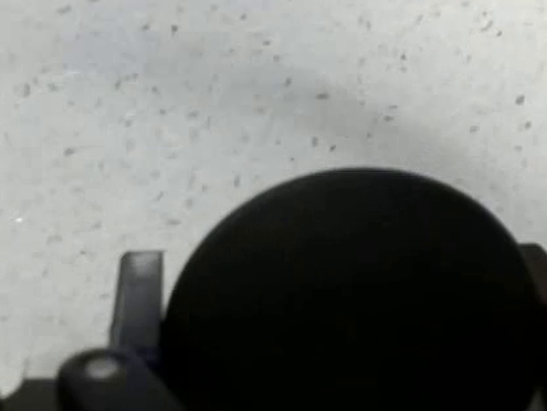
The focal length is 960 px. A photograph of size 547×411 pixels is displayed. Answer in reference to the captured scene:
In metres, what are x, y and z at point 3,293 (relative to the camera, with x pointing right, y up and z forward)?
(-0.082, -0.027, 0.283)

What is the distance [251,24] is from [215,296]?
153mm

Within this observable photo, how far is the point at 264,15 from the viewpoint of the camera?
27.9cm

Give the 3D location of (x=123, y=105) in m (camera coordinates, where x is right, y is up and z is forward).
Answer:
(-0.044, 0.029, 0.277)

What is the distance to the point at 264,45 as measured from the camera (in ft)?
0.921

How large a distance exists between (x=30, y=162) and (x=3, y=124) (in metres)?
0.014

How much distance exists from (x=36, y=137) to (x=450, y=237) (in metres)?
0.161

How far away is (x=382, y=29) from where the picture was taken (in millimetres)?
286

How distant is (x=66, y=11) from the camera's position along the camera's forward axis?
0.880 feet

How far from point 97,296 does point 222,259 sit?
155 mm

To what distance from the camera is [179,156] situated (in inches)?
11.15

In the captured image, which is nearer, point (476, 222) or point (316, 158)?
point (476, 222)

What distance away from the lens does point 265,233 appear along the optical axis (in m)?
0.142

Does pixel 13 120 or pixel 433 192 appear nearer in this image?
pixel 433 192

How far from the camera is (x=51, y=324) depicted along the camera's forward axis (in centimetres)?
28.7

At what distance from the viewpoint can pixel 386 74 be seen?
289mm

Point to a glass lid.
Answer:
[43,66]

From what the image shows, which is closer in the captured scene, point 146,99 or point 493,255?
point 493,255
